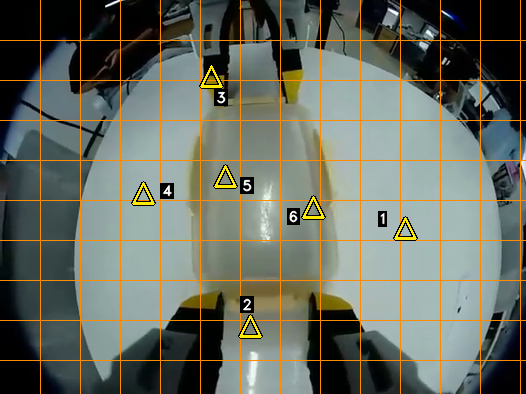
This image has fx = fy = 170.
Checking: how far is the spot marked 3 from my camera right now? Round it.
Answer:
Approximately 5in.
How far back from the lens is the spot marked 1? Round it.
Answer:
5in from the camera.
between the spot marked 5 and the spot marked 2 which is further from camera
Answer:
The spot marked 5 sits farther back.
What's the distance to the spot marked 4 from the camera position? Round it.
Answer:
Depth: 6in.
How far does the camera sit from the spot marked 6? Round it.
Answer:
It's roughly 5in from the lens.
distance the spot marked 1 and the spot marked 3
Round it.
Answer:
I get 10in.
